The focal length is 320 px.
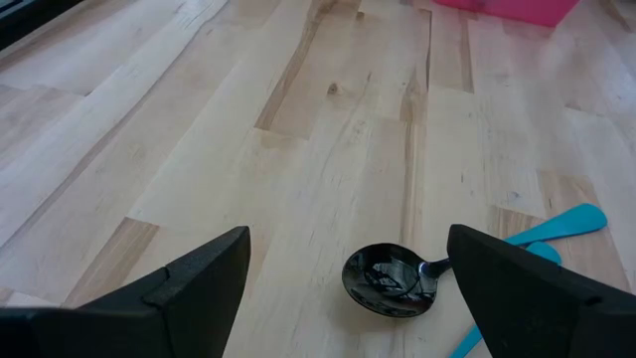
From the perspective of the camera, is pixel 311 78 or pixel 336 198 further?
pixel 311 78

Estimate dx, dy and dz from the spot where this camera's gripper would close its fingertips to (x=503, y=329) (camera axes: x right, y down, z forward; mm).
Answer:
(36, 18, -30)

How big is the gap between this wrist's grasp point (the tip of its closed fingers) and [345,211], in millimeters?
99

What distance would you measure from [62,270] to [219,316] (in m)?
0.14

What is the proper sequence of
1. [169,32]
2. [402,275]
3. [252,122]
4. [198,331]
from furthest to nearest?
[169,32], [252,122], [402,275], [198,331]

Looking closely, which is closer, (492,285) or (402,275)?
(492,285)

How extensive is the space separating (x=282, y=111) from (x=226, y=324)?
0.20 m

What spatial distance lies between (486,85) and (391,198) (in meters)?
0.18

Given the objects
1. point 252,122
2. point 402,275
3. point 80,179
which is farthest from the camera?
point 252,122

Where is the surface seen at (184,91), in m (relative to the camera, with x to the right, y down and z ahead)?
(-0.111, -0.073, 0.261)

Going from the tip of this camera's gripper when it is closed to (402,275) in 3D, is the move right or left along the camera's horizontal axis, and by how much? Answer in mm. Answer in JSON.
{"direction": "right", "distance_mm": 31}

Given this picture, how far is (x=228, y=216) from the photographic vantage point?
198mm

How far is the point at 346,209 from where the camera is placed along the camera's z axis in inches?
8.24

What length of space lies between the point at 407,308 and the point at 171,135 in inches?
7.61

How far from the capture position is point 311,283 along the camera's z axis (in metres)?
0.18

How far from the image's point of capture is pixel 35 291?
161mm

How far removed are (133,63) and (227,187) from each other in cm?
16.1

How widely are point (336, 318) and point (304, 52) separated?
9.67 inches

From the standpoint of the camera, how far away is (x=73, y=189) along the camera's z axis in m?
0.20

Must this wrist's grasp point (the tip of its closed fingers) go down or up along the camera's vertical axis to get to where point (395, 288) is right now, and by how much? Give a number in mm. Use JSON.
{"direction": "down", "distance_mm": 33}

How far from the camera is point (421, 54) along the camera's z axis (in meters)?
0.33

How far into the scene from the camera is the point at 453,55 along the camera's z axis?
33.8 centimetres

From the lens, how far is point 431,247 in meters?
0.20

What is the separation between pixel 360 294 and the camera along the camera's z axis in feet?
0.49

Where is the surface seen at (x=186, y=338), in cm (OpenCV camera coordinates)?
(-2.8, 3.3, 6.7)

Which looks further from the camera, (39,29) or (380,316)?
(39,29)

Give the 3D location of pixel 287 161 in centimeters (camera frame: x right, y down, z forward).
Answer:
(-2.3, -1.5, 22.8)
